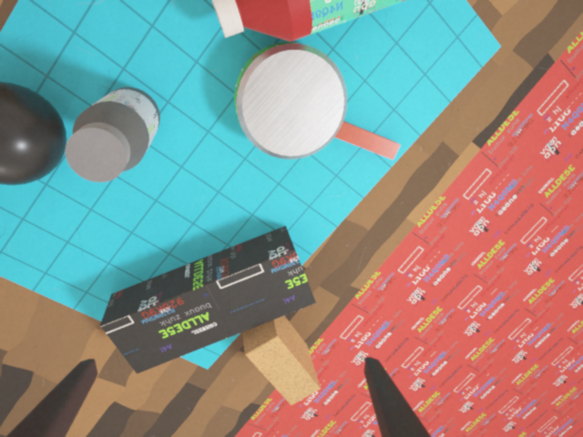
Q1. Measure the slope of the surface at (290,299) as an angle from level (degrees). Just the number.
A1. 0

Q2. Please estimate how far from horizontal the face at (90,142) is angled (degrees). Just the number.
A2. 0

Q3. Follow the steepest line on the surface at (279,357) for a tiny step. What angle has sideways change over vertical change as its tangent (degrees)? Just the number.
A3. 90

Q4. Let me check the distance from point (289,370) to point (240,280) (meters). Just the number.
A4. 0.10

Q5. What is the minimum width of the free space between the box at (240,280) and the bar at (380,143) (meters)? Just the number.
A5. 0.09

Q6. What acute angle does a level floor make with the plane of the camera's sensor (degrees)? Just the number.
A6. 28

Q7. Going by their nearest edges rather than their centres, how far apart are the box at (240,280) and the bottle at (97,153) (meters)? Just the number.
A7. 0.12

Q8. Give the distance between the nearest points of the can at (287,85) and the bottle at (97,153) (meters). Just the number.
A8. 0.06

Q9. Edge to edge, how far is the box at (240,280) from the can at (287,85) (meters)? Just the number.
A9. 0.07

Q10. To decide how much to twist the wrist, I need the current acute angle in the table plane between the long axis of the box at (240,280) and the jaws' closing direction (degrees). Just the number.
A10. 20

